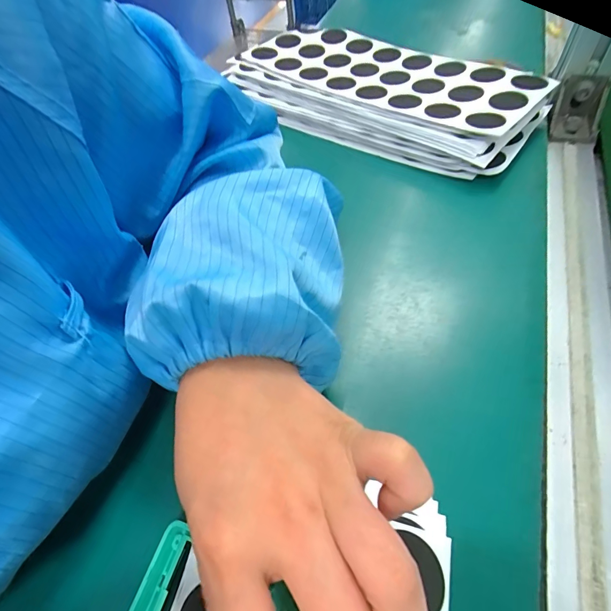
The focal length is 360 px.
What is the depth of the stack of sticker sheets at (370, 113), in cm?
36.1
